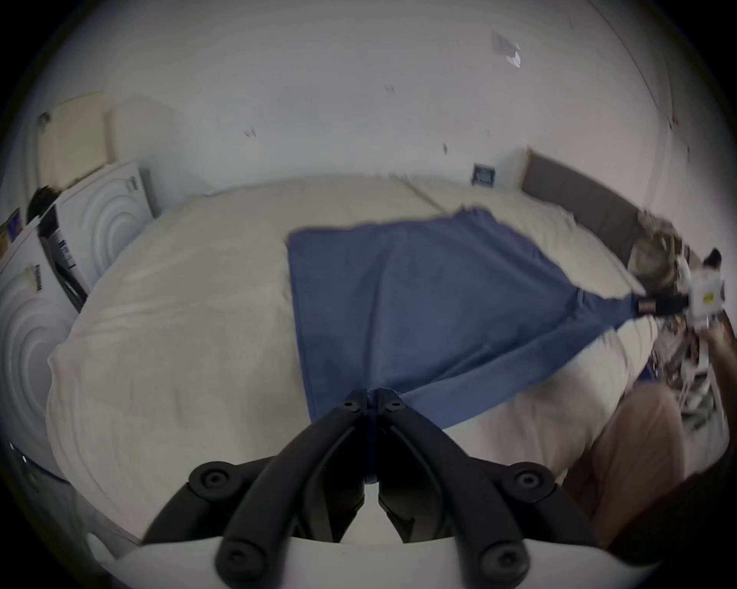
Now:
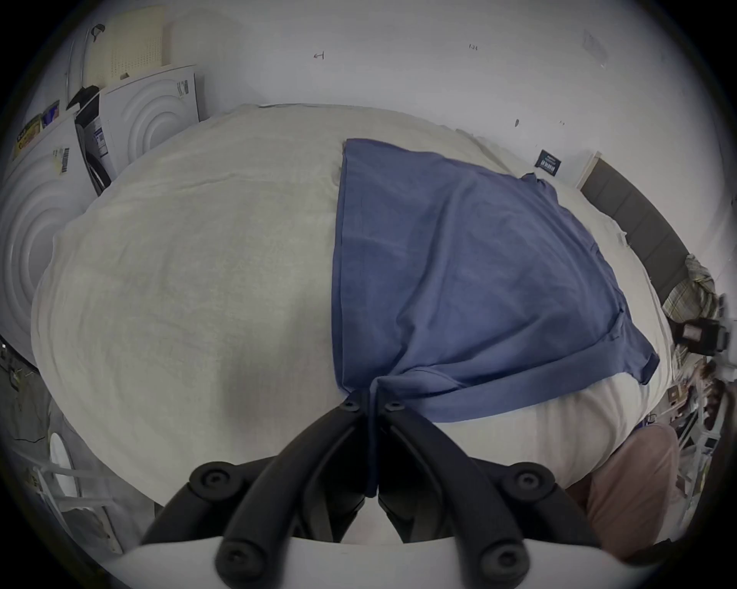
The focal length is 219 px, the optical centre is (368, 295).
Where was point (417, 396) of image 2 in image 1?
hidden
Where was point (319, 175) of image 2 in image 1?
[272, 292]
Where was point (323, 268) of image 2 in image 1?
[297, 389]
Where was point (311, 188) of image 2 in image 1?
[269, 310]
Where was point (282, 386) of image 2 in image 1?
hidden
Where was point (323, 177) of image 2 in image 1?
[276, 294]
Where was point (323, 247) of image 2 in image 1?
[292, 370]
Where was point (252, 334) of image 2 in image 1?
[264, 449]
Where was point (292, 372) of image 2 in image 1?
hidden
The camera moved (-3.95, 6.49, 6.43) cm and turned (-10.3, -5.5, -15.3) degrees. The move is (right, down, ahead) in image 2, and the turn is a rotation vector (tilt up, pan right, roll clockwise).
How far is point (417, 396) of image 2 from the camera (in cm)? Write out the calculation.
Same point in image 1: hidden, so can't triangulate
Depth by eye ≈ 12.5 cm
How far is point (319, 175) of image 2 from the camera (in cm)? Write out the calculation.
Same point in image 1: (272, 292)
Lens distortion: too large to triangulate
Depth by eye ≈ 26.3 cm
